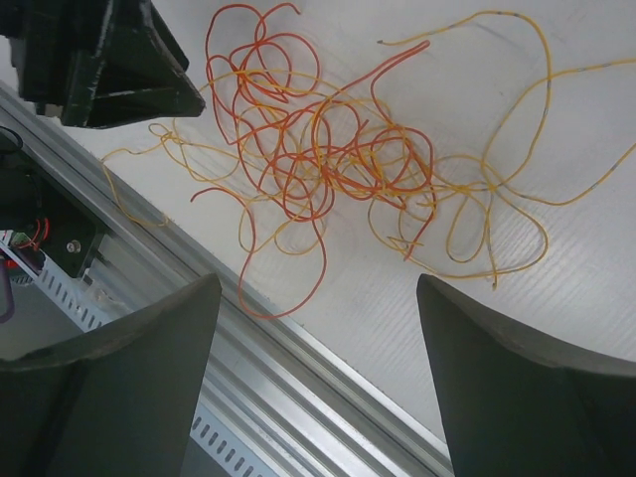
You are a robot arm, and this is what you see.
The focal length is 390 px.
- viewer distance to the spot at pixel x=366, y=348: 12.0 inches.
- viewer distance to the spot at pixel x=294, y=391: 13.1 inches.
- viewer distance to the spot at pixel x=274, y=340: 13.3 inches.
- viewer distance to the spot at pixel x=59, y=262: 15.7 inches.
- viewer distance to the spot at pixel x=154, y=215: 14.3 inches.
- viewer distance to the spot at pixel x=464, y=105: 10.4 inches.
